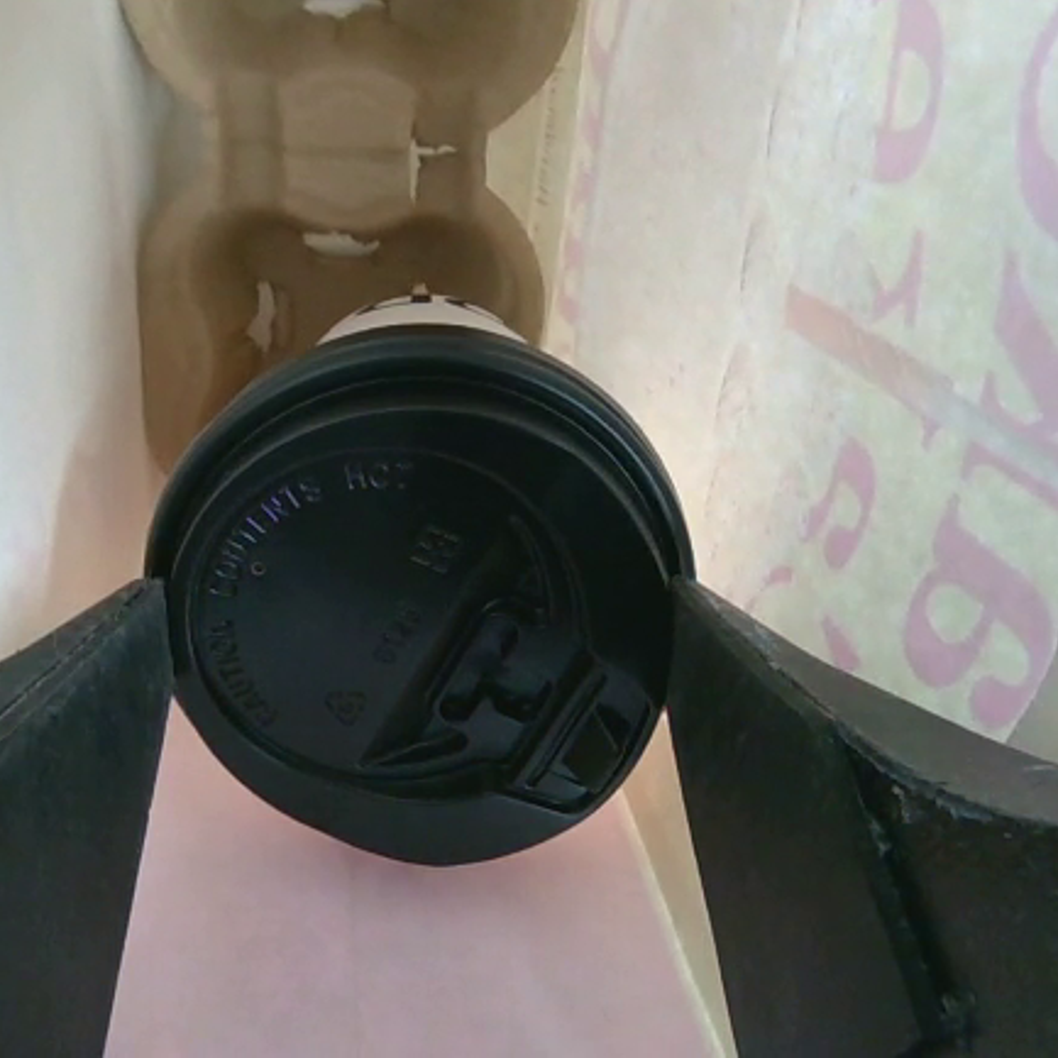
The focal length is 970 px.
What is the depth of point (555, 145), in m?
0.239
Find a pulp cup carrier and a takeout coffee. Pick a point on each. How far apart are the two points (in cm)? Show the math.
Pulp cup carrier: at (335, 130), depth ≈ 23.4 cm
Takeout coffee: at (421, 594), depth ≈ 14.5 cm
Difference across the image ≈ 10.5 cm
Depth difference = 23.4 - 14.5 = 8.9 cm
Distance = √(difference across the image² + depth difference²) = √(10.5² + 8.9²) = 13.8 cm
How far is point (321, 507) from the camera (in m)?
0.141
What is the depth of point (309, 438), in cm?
13.7
